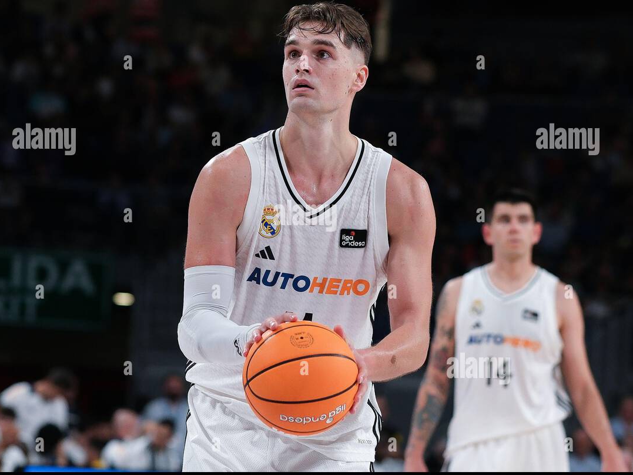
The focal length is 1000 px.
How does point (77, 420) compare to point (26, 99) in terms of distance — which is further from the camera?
point (26, 99)

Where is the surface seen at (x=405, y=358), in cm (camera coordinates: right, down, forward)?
(33, 44, 366)

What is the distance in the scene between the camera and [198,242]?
12.2 ft

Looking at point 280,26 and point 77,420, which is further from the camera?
point 77,420

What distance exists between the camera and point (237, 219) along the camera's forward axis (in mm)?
3812

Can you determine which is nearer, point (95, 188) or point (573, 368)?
point (573, 368)

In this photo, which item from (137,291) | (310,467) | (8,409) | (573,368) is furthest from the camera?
(137,291)

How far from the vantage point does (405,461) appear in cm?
599

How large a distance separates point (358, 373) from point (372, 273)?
0.62 m

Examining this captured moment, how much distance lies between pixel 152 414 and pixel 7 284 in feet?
7.97

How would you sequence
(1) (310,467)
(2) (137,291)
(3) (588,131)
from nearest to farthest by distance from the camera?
(1) (310,467), (2) (137,291), (3) (588,131)

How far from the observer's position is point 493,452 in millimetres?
6205

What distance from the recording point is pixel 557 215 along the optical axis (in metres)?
12.0

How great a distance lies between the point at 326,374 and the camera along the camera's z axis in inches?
130

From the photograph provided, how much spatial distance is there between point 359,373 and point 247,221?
2.62 ft

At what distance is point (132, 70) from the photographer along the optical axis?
43.5 feet

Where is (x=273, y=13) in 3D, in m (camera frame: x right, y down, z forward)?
(-0.72, -3.73, 16.70)

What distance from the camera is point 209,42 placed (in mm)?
14477

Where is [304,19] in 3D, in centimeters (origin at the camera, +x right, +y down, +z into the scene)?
(-5, -86, 396)

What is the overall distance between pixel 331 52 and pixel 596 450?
625 centimetres

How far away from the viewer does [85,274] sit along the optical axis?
10759 millimetres

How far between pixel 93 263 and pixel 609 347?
219 inches
